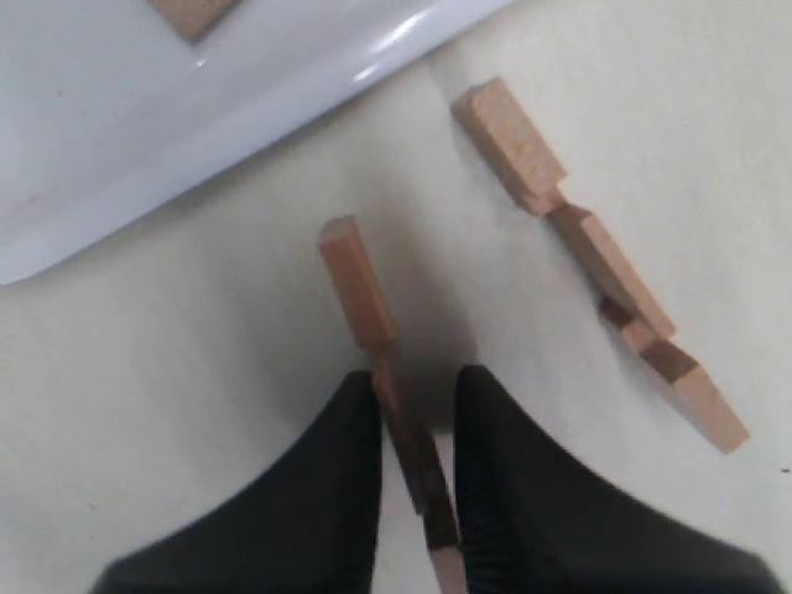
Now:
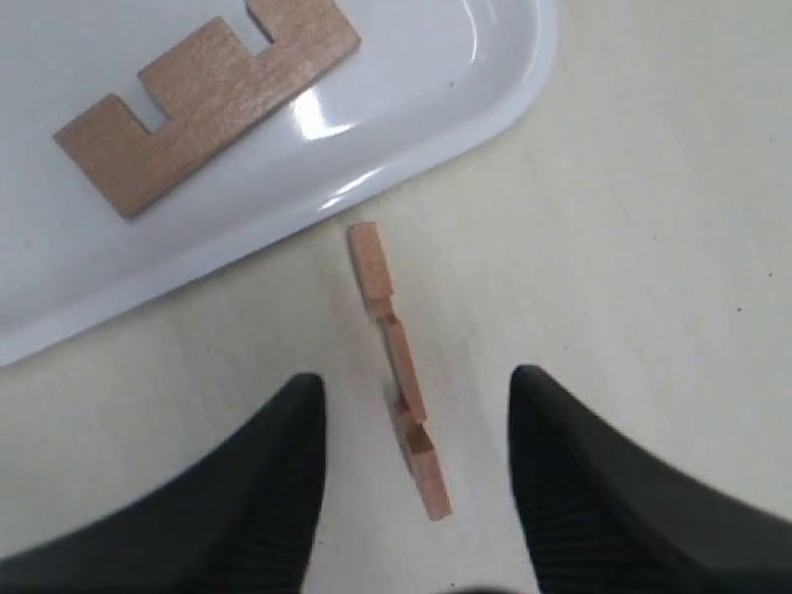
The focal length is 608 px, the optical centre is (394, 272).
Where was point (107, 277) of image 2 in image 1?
[172, 132]
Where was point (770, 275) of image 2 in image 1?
out of view
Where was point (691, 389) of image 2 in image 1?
out of view
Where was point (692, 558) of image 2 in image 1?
on the gripper
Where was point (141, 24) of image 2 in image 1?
out of view
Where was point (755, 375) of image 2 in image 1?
out of view
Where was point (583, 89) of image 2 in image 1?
out of view
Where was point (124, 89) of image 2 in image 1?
out of view
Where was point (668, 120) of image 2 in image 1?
out of view
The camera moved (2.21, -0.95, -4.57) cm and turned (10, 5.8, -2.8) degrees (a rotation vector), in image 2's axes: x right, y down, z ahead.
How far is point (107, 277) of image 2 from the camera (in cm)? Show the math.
In image 1: (172, 132)
Lens distortion: small
Corrected for the turn = (172, 132) rotated by (-10, -5.8, 2.8) degrees = (111, 225)
Disparity in y = 225 − 277 = -52 px
Pixels from centre = 225 − 272 = -47 px
Depth = (focal length × move down − pixels from centre × move ahead) / disparity = (608 × (-0.95) − (-47) × (-4.57)) / (-52) = (-577.6 − 214.79) / (-52) = -792.39 / (-52) = 15.2 cm
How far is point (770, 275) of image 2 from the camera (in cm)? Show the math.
In image 1: out of view, so can't triangulate
Estimated depth ≈ 18.5 cm
